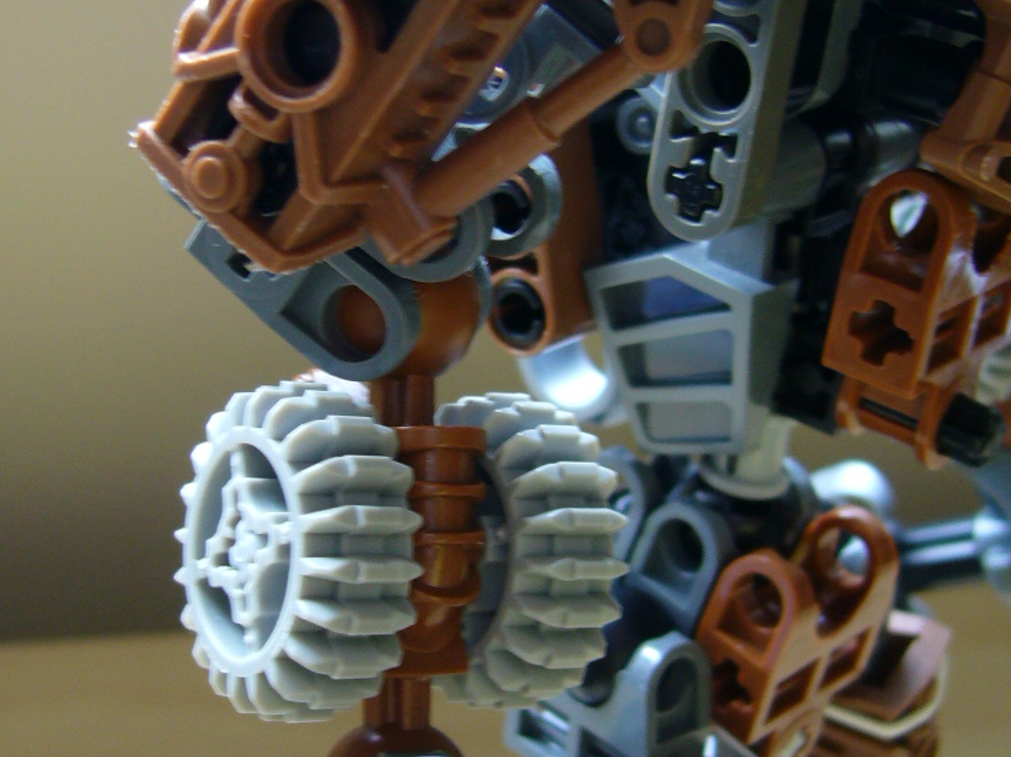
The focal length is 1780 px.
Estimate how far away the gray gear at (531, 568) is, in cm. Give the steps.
Edge pixels: (518, 392), (527, 705)
Real size: about 2.2 cm
Size in the image = sqrt((527 - 518)^2 + (705 - 392)^2) = 313 px
Depth = focal length * real size / size in the image = 1780 * 2.2 / 313 = 12.5 cm
